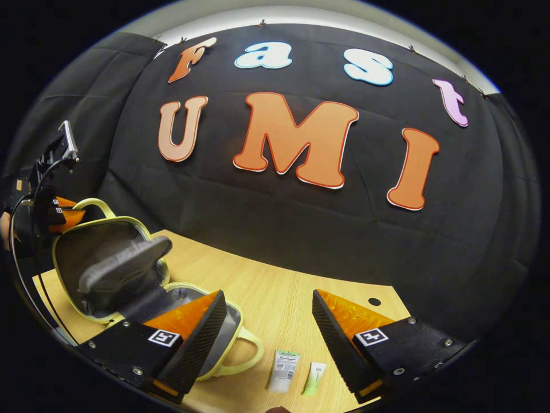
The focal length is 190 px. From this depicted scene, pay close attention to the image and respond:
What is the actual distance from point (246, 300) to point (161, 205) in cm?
58.6

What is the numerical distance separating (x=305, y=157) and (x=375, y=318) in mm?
505

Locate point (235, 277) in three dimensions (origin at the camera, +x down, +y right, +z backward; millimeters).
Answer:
(264, -128, -554)

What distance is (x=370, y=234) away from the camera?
54.8 centimetres

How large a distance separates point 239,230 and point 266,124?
42.5 centimetres

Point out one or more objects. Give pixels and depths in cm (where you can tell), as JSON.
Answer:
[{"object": "pale yellow suitcase", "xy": [70, 252]}, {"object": "wooden table", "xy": [271, 292], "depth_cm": 50.6}]

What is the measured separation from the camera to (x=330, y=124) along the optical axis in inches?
18.76

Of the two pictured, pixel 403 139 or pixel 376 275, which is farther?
pixel 376 275

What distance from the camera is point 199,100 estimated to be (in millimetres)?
527

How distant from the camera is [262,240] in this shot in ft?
2.120

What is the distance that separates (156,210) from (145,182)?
160 mm

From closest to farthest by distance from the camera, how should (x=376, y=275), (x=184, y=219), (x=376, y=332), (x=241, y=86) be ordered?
(x=376, y=332) → (x=241, y=86) → (x=376, y=275) → (x=184, y=219)

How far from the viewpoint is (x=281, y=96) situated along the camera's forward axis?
483 millimetres

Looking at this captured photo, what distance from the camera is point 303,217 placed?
58.4 centimetres

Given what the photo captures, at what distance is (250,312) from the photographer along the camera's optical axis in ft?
1.319

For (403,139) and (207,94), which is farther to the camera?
(207,94)

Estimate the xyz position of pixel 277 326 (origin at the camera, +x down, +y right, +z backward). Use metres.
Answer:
(0.337, 0.010, -0.364)

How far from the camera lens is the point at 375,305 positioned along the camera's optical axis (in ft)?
1.560
